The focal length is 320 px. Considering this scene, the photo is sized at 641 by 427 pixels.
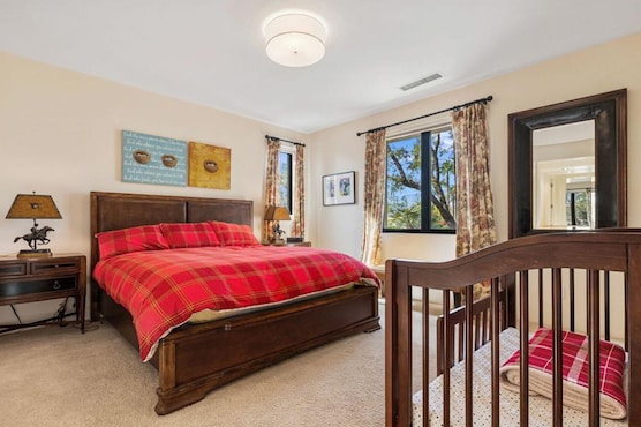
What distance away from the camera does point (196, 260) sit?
235cm

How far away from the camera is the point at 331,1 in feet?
7.56

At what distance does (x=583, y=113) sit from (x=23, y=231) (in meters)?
5.23

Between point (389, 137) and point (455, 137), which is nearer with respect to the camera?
point (455, 137)

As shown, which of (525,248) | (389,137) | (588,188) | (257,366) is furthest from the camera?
(389,137)

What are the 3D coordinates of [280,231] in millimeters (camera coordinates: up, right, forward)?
(-285, -624, 4948)

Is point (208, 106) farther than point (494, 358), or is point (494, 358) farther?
point (208, 106)

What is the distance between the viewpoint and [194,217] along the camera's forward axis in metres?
4.02

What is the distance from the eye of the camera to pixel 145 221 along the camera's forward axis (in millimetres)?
3612

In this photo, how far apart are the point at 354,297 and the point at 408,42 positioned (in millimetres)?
2223

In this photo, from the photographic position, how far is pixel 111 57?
2984mm

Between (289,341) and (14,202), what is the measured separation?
255 centimetres

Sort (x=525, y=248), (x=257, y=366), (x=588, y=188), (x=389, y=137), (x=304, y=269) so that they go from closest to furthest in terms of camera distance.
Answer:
(x=525, y=248)
(x=257, y=366)
(x=304, y=269)
(x=588, y=188)
(x=389, y=137)

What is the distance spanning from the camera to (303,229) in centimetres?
527

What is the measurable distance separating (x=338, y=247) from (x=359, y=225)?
54 cm

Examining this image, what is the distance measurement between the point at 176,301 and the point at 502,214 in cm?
321

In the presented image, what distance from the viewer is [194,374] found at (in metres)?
1.79

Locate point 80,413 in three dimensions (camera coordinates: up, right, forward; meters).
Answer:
(-1.08, -1.30, 1.65)

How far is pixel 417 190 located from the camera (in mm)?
4289

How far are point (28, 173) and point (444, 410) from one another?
383 centimetres

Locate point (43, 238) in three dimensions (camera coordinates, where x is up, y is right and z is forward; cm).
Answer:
(-23, -248, 278)

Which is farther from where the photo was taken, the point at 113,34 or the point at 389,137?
the point at 389,137

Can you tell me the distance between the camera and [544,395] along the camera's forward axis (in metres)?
1.09
